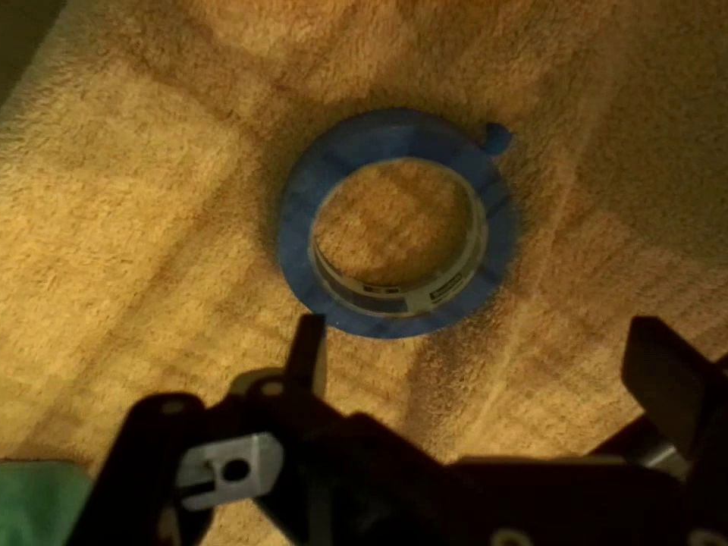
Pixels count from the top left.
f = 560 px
Operator: How far is it from the surface at (227, 375) over to the surface at (9, 160) in centimeters? Answer in a sentence.
Robot: It's about 14.8 cm.
Operator: How far into the scene is the surface at (361, 328), counting from the camera in centimeters? Answer in a sentence.
Robot: It's roughly 28.0 cm from the lens.
Operator: From the camera's point of view, is the surface at (417, 130) more than 11 cm away? Return a boolean.
Robot: true
Operator: Let me know the depth of the surface at (227, 375). In centimeters, please. Tell me briefly.
Robot: Around 31.1 cm.
